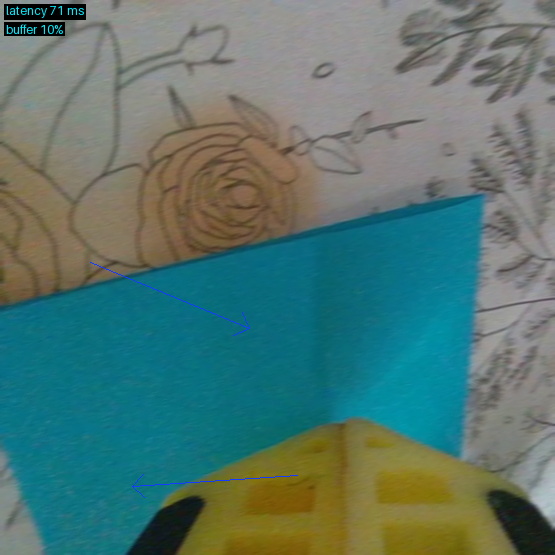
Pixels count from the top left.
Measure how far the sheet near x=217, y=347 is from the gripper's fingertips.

I estimate 37 mm.

